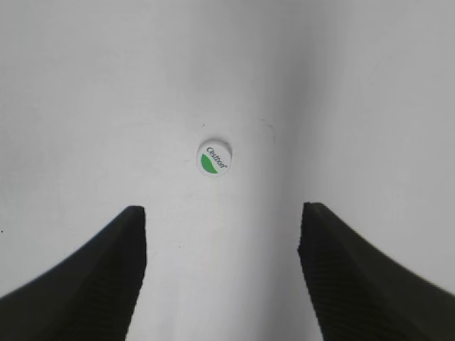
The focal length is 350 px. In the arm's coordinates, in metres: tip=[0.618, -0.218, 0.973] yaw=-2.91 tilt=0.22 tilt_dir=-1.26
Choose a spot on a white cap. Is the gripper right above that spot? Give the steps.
White cap: pixel (214, 154)
Where the gripper would land: (225, 145)
Gap right in the image ≈ -0.010 m
Gap up in the image ≈ -0.007 m
Image right, in the arm's axes = (cos(yaw), sin(yaw)) = (cos(-2.91), sin(-2.91)) = (-0.973, -0.230)
Image up, in the arm's axes = (-sin(yaw), cos(yaw)) = (0.230, -0.973)
Move = gap right × image right + gap up × image up = -0.010 × (-0.973, -0.230) + (-0.007) × (0.230, -0.973) = (0.008, 0.009) m
Target = tip + move = (0.618, -0.218) + (0.008, 0.009) = (0.626, -0.209) m
Distance to move = √(0.008² + 0.009²) = 0.012 m
Lined up (within 0.02 m)? 0.012 < 0.02, so yes
